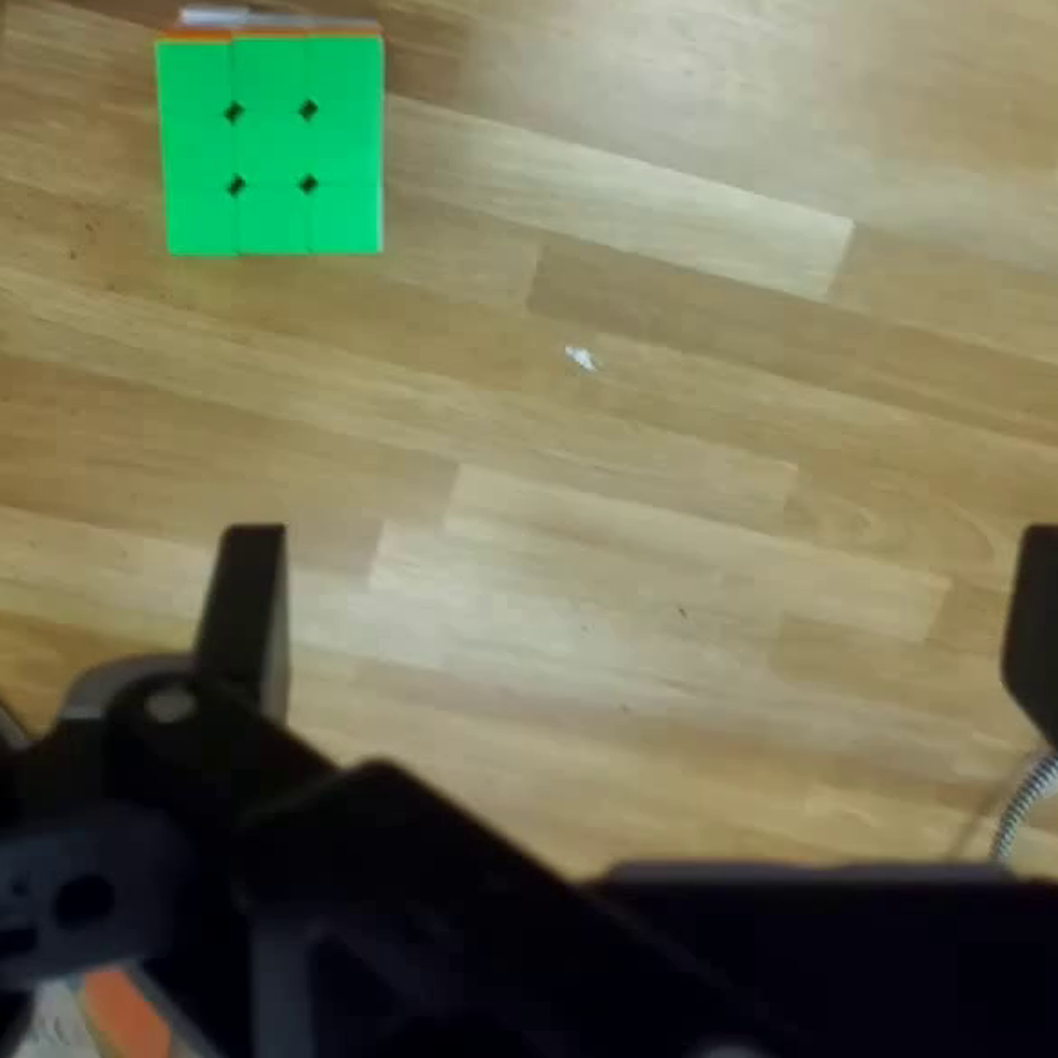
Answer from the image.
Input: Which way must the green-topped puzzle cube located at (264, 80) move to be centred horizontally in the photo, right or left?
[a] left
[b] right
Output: b
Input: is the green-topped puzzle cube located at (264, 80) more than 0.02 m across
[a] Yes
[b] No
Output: a
